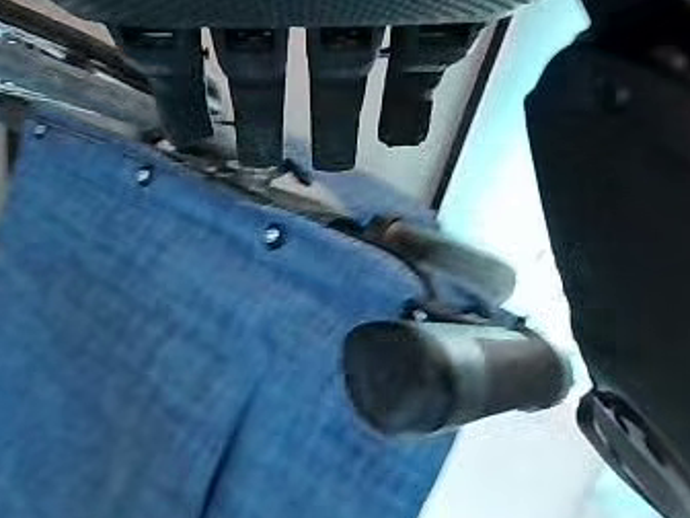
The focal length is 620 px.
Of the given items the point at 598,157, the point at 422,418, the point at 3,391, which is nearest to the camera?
the point at 598,157

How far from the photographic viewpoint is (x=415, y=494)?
0.296 meters

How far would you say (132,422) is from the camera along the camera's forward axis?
1.325ft

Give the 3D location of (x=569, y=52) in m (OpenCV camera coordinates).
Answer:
(0.023, -0.021, 0.064)

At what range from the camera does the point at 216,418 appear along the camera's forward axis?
0.362 metres

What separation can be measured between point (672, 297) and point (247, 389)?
0.306m

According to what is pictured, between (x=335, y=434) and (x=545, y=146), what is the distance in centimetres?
27.0

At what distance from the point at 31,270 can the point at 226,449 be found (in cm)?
24.9

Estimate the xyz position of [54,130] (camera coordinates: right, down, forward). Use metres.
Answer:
(-0.239, -0.106, 0.497)

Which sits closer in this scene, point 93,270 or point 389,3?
point 389,3

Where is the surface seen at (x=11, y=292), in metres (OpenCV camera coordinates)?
(-0.277, 0.027, 0.505)

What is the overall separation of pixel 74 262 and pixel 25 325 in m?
0.077

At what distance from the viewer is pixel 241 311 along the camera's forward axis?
0.363 m

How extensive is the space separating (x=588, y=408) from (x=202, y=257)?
1.035ft

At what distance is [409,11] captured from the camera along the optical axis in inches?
3.14

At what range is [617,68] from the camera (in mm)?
61

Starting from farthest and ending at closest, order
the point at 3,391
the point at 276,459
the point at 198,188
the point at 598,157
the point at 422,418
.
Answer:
the point at 3,391 > the point at 198,188 > the point at 276,459 > the point at 422,418 > the point at 598,157

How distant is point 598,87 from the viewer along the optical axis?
63 millimetres

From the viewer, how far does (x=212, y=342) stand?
1.221ft

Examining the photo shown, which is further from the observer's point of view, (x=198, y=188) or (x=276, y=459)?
(x=198, y=188)

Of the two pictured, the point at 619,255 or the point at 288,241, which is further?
the point at 288,241

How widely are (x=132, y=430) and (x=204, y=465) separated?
0.069 m

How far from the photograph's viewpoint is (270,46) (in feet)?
0.414
